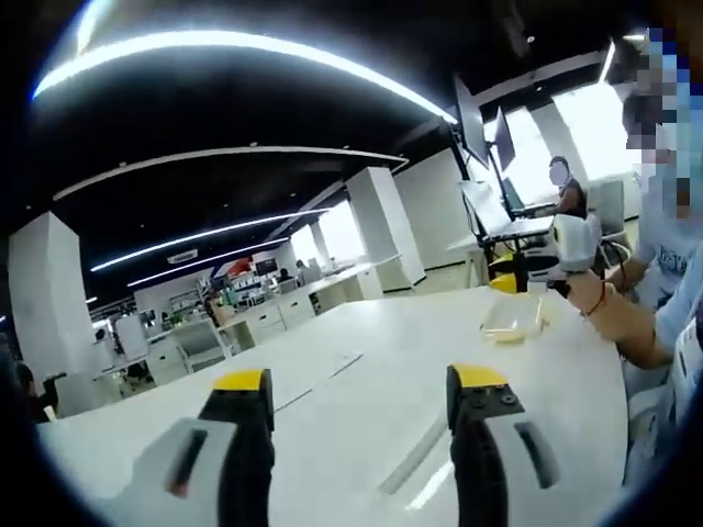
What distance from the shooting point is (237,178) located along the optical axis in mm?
3176

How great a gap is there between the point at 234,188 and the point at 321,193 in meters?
2.431

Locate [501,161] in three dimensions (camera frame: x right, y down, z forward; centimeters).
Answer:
(116.1, -81.3, 148.6)

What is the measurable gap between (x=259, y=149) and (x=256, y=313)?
2060mm

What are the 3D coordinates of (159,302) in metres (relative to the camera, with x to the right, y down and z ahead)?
(-5.448, 1.099, 4.590)

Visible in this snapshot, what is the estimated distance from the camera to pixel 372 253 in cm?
513.9

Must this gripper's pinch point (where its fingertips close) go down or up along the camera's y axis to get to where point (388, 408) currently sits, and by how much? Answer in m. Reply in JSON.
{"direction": "down", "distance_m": 0.191}

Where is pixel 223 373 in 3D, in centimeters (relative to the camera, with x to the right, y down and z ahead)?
(-49.9, 41.4, 68.7)

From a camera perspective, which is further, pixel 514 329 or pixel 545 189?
pixel 545 189

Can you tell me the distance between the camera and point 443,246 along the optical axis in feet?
16.819

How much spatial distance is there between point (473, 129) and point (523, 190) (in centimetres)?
409.6

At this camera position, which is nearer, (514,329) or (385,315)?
(514,329)

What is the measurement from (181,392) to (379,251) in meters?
4.632

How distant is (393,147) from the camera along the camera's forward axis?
172.82 inches

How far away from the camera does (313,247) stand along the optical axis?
5.945m

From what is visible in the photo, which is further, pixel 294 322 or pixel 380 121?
pixel 380 121

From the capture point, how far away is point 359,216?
513.9 centimetres

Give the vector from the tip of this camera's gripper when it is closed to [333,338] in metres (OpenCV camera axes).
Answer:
(-0.083, 0.216, 0.657)

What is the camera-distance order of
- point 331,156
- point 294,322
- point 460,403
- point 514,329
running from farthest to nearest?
1. point 331,156
2. point 294,322
3. point 514,329
4. point 460,403

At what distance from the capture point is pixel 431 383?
35.5cm

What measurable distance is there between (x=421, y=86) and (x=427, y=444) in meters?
3.552

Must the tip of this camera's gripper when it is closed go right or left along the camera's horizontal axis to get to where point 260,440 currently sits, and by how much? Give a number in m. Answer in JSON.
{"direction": "left", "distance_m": 0.030}

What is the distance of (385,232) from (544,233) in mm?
4195

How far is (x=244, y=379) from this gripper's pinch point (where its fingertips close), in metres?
0.062

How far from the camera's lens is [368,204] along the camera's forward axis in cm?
488.6

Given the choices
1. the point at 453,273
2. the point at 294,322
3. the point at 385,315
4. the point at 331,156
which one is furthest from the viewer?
the point at 453,273

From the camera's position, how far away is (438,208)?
499.8 cm
